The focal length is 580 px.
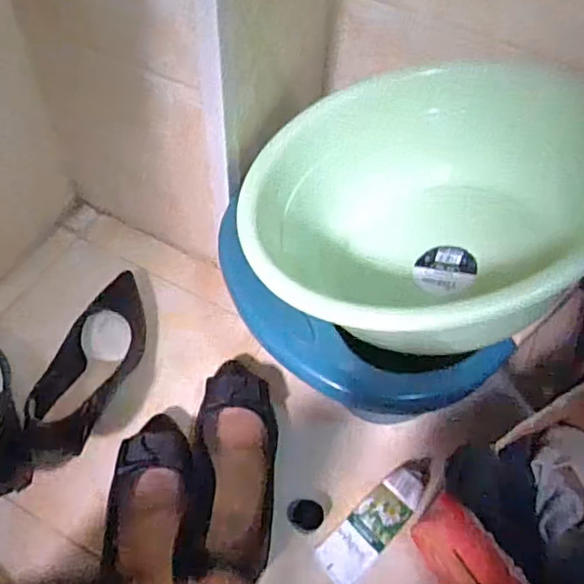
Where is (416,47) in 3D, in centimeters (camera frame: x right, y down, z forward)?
(14.9, -29.3, 67.4)

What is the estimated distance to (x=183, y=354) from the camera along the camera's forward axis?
2.298 feet

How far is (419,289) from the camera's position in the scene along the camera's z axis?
0.613 metres

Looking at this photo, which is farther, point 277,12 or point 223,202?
point 223,202

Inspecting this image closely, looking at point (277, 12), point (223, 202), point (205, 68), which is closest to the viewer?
point (205, 68)

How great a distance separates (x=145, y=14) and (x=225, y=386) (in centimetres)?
37.9

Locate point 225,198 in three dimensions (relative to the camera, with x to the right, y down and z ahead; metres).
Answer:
(-0.073, -0.105, 0.640)

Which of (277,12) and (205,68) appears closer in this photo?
(205,68)

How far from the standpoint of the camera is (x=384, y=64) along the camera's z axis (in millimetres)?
705

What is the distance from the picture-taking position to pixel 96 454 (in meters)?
0.633

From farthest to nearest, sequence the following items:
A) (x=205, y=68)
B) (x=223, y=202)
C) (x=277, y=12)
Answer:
(x=223, y=202)
(x=277, y=12)
(x=205, y=68)

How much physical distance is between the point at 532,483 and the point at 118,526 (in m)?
0.395

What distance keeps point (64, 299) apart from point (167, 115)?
0.283 meters

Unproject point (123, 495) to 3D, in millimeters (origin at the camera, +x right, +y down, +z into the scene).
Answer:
(-167, 202, 593)

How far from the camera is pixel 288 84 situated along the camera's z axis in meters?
0.676

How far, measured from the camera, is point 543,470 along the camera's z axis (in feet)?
1.728

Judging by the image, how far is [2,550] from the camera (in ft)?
1.930

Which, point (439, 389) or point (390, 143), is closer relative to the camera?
point (439, 389)

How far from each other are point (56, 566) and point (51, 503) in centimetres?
6.1

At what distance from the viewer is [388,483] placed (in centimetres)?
61.7

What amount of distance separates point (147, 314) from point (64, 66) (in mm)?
296

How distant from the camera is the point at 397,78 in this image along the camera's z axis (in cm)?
62.9

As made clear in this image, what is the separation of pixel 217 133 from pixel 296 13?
16.7cm
